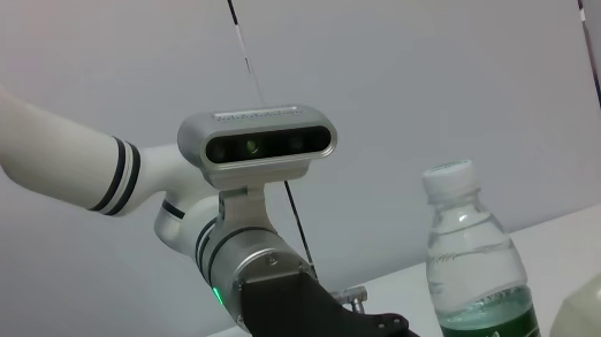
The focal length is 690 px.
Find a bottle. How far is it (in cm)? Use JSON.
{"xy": [486, 320], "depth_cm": 42.0}
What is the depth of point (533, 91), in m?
0.868
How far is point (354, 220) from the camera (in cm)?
88.6
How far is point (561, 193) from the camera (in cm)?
90.0
